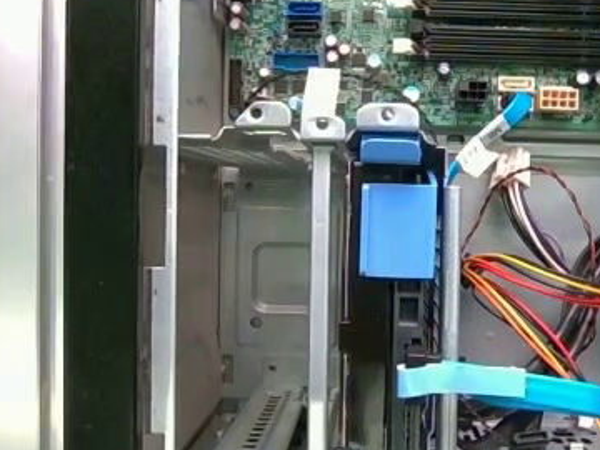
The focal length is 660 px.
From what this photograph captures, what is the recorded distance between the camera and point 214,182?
32.6 centimetres

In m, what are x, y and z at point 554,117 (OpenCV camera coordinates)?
(0.124, -0.053, 0.309)

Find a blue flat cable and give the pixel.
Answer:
[507, 390]

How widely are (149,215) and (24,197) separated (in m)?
0.208

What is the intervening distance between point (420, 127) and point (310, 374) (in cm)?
7.6

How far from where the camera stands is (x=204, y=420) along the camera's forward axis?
289 millimetres

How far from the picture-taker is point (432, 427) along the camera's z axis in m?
0.192

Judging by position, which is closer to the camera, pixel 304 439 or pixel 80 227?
pixel 80 227

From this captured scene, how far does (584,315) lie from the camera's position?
0.267 meters

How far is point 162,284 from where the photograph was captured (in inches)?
7.05

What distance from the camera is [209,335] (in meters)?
0.313

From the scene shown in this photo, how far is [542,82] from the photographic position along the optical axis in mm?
306

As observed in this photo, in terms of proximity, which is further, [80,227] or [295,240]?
[295,240]

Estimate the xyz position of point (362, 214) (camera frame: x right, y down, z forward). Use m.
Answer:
(0.017, -0.003, 0.180)

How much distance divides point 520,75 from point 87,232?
0.727 feet

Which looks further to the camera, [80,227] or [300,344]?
[300,344]

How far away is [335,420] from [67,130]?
10.8 centimetres

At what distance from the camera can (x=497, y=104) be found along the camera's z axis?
309 mm

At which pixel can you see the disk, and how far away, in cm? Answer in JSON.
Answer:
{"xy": [397, 239], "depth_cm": 18.1}
